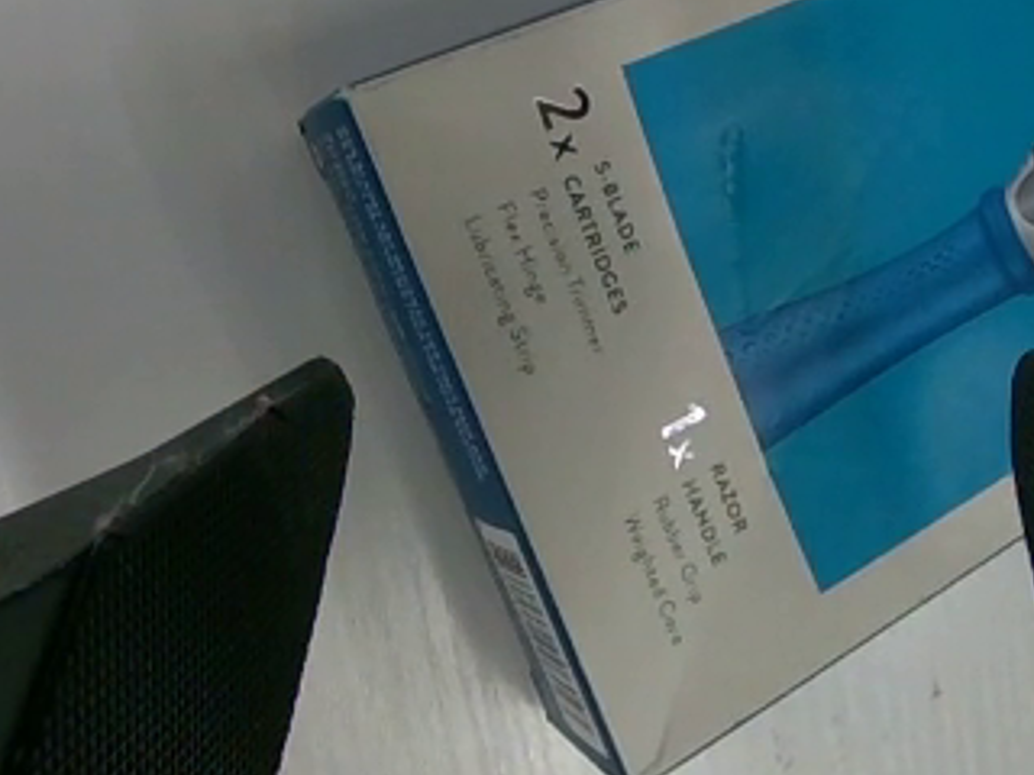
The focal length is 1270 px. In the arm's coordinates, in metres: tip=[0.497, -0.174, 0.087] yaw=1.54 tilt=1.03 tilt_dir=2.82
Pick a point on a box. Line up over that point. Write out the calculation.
Box: pixel (722, 237)
Where the gripper would land: (556, 372)
Gap right in the image ≈ 0.027 m
Gap up in the image ≈ 0.021 m
Image right, in the arm's axes = (cos(yaw), sin(yaw)) = (cos(1.54), sin(1.54)) = (0.031, 1.000)
Image up, in the arm's axes = (-sin(yaw), cos(yaw)) = (-1.000, 0.031)
Move = gap right * image right + gap up * image up = 0.027 * (0.031, 1.000) + 0.021 * (-1.000, 0.031) = (-0.020, 0.028) m
Target = tip + move = (0.497, -0.174) + (-0.020, 0.028) = (0.477, -0.146) m
Length of the move = sqrt((-0.020)^2 + 0.028^2) = 0.034 m
Lined up to begin with (within 0.02 m)? 0.034 >= 0.02, so no
